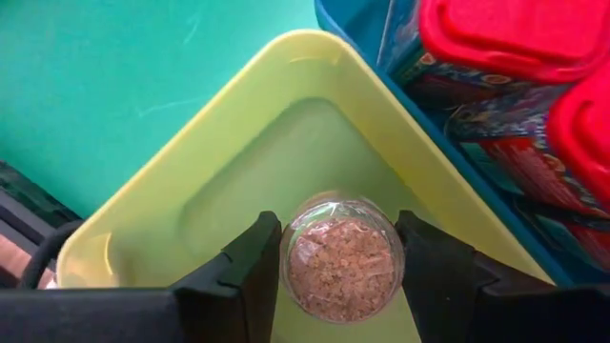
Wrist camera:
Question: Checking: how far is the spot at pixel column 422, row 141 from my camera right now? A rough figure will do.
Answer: About 9 centimetres.

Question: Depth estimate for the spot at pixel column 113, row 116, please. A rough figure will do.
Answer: That's 17 centimetres.

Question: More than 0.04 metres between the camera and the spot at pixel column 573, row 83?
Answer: Yes.

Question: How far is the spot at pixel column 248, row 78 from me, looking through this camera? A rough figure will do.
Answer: Its depth is about 10 centimetres.

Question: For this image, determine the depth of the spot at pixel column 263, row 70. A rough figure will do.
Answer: The spot at pixel column 263, row 70 sits about 10 centimetres away.

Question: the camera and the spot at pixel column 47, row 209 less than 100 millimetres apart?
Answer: No.

